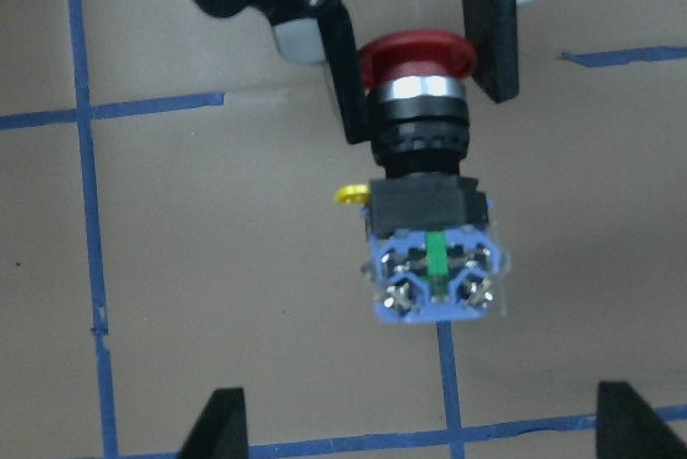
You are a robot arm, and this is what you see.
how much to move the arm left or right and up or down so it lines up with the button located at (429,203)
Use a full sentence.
Centering the claw on the button located at (429,203) means moving it 0.5 cm right and 5.1 cm up.
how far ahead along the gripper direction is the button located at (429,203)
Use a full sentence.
Measured along the approach axis, the fingertips are short of the button located at (429,203) by 2.7 cm.
